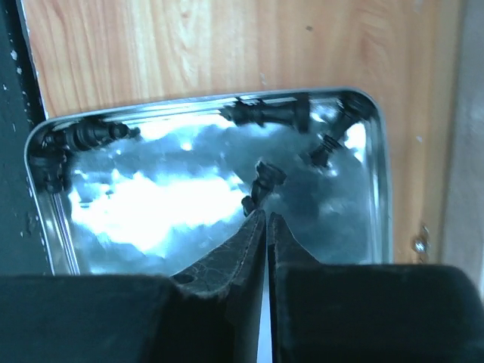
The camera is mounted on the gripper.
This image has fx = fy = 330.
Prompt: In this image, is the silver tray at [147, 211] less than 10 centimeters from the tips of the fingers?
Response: Yep

